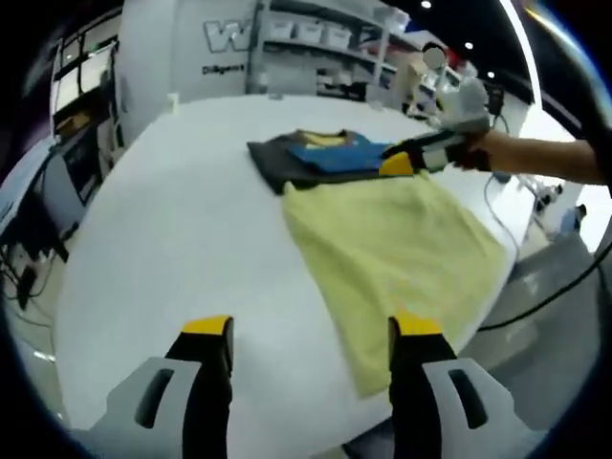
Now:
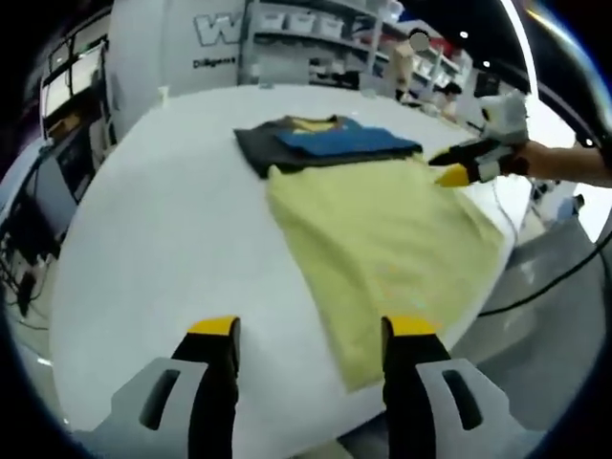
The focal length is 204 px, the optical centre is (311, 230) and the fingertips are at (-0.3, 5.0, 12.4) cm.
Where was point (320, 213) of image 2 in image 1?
[335, 230]
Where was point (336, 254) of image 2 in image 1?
[350, 270]
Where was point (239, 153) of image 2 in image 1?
[252, 166]
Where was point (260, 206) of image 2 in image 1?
[275, 221]
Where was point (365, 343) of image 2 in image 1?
[379, 353]
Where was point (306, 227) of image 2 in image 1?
[321, 243]
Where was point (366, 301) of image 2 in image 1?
[379, 315]
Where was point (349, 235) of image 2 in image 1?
[362, 251]
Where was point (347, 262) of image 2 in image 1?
[361, 277]
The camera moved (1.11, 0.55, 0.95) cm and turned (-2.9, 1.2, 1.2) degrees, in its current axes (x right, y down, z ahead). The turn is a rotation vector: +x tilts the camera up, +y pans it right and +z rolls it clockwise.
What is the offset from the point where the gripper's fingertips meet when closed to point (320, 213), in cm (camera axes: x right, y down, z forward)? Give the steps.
Same point in image 1: (335, 230)
Lens distortion: too large to triangulate
Depth ≈ 21.0 cm
Right of the camera = (x − centre x) × depth / focal length = (320 − 311) × 21.0 / 204 = 0.9 cm
Down from the camera = (y − centre y) × depth / focal length = (213 − 230) × 21.0 / 204 = -1.8 cm
Offset = (right, down, depth) − fingertips = (0.9, -1.8, 21.0) − (-0.3, 5.0, 12.4) = (1.2, -6.8, 8.6) cm
Between the fingers? no
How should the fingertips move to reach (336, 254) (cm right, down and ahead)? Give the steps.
Same point in image 1: (350, 270)
Lens distortion: too large to triangulate
Depth ≈ 17.5 cm
Right of the camera = (x − centre x) × depth / focal length = (336 − 311) × 17.5 / 204 = 2.1 cm
Down from the camera = (y − centre y) × depth / focal length = (254 − 230) × 17.5 / 204 = 2.1 cm
Offset = (right, down, depth) − fingertips = (2.1, 2.1, 17.5) − (-0.3, 5.0, 12.4) = (2.4, -2.9, 5.1) cm
Between the fingers? no
